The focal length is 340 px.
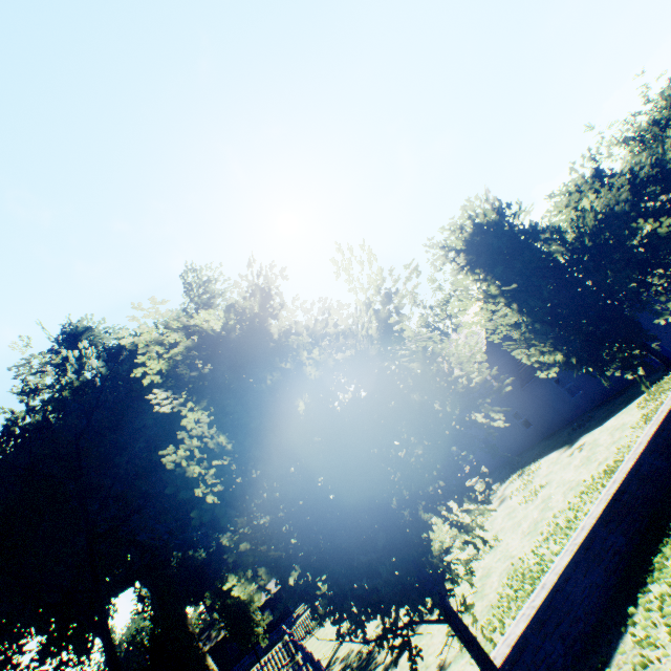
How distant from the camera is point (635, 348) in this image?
23.2 feet

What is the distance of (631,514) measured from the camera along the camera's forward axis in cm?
677

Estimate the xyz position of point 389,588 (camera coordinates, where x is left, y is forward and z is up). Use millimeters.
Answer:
(-576, 3582, -2703)

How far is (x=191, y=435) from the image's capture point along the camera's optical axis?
21.9 meters

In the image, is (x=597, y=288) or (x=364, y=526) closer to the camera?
(x=364, y=526)

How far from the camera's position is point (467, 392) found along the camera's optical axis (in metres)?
3.79

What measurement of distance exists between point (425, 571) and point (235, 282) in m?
5.31

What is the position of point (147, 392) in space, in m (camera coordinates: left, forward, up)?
(10.41, 18.56, -3.16)

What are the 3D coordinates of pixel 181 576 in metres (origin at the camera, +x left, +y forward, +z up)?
(23.63, 51.62, -37.02)

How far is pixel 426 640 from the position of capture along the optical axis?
9.88 metres

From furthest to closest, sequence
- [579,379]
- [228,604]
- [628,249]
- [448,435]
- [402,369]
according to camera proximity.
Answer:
1. [228,604]
2. [579,379]
3. [628,249]
4. [402,369]
5. [448,435]

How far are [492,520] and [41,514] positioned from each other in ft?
67.8

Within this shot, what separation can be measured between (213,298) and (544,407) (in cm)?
3241

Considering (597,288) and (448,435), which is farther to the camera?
(597,288)

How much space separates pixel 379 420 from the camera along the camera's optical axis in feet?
13.2

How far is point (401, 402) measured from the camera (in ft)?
15.3

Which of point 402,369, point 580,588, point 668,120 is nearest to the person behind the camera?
point 402,369

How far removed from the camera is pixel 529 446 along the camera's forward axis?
83.8 feet

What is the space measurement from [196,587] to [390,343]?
66131mm

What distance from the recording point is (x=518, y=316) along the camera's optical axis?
7926mm

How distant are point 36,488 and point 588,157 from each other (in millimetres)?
25859

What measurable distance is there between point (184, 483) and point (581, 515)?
10.8 metres

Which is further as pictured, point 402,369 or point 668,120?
point 668,120
